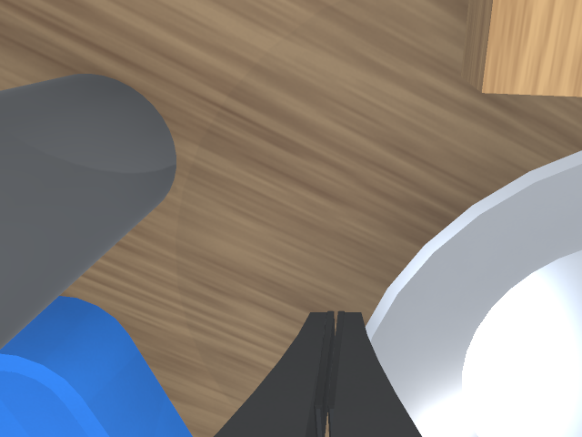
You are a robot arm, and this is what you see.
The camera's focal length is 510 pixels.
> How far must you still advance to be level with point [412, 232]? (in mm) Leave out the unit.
26
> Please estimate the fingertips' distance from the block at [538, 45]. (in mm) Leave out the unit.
81
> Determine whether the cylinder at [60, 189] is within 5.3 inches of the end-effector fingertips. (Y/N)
Y
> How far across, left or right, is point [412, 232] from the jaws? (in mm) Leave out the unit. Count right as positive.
21
